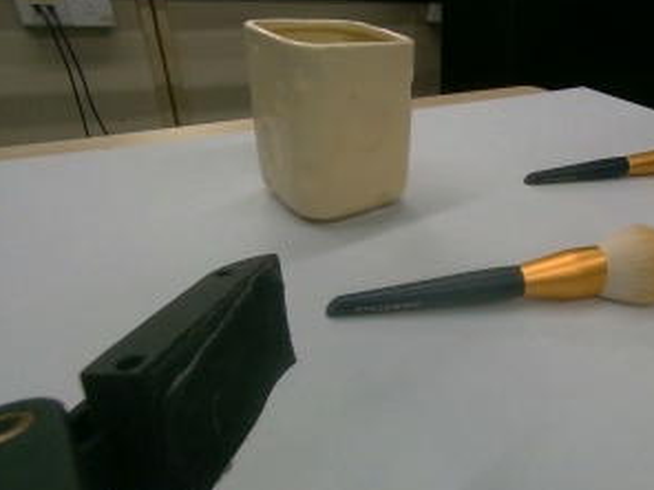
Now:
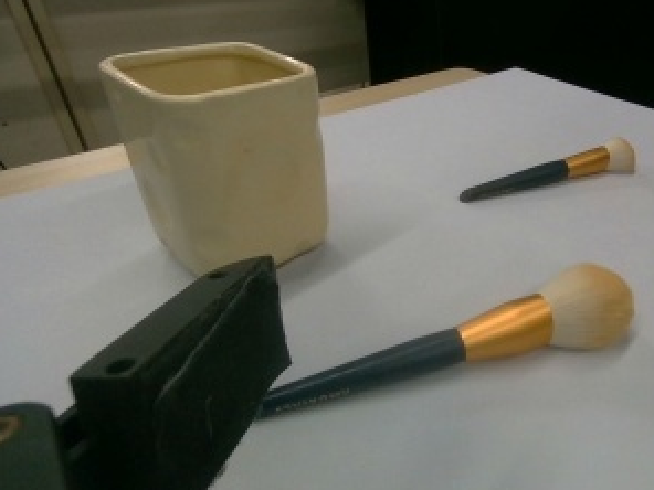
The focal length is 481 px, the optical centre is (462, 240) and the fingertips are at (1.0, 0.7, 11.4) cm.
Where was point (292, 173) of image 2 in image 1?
[385, 127]
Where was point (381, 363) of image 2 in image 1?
[450, 283]
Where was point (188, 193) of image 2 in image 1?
[301, 130]
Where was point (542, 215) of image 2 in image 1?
[601, 200]
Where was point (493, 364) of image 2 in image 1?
[548, 304]
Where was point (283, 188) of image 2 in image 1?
[376, 139]
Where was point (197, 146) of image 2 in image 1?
[315, 88]
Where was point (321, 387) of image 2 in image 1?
[396, 296]
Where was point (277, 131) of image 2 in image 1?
[377, 86]
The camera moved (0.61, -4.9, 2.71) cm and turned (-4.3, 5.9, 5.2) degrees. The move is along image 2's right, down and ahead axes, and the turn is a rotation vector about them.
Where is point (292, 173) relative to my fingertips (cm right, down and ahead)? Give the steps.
Same point in image 1: (385, 127)
Lens distortion: small
Corrected for the turn = (385, 127) rotated by (4.3, -5.9, -5.2) degrees = (319, 95)
Shift in y = 95 − 173 = -78 px
Pixels from centre = 95 − 240 = -145 px
Depth = (focal length × move down − pixels from centre × move ahead) ÷ shift = (481 × (-4.9) − (-145) × 2.71) ÷ (-78) = (-2356.9 − (-392.95)) ÷ (-78) = -1963.95 ÷ (-78) = 25.2 cm
Right of the camera = (x − centre x) × depth ÷ focal length = (292 − 462) × 25.2 ÷ 481 = -8.9 cm
Down from the camera = (y − centre y) × depth ÷ focal length = (173 − 240) × 25.2 ÷ 481 = -3.5 cm
From the fingertips = (right, down, depth) − fingertips = (-8.9, -3.5, 25.2) − (1.0, 0.7, 11.4) = (-9.9, -4.2, 13.8) cm
Between the fingers? no
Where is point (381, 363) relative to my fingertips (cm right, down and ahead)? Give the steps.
Same point in image 1: (450, 283)
Lens distortion: small
Corrected for the turn = (450, 283) rotated by (4.3, -5.9, -5.2) degrees = (403, 250)
Shift in y = 250 − 363 = -113 px
Pixels from centre = 250 − 240 = 10 px
Depth = (focal length × move down − pixels from centre × move ahead) ÷ shift = (481 × (-4.9) − 10 × 2.71) ÷ (-113) = (-2356.9 − 27.1) ÷ (-113) = -2384 ÷ (-113) = 21.1 cm
Right of the camera = (x − centre x) × depth ÷ focal length = (381 − 462) × 21.1 ÷ 481 = -3.6 cm
Down from the camera = (y − centre y) × depth ÷ focal length = (363 − 240) × 21.1 ÷ 481 = 5.4 cm
From the fingertips = (right, down, depth) − fingertips = (-3.6, 5.4, 21.1) − (1.0, 0.7, 11.4) = (-4.6, 4.7, 9.7) cm
Between the fingers? no
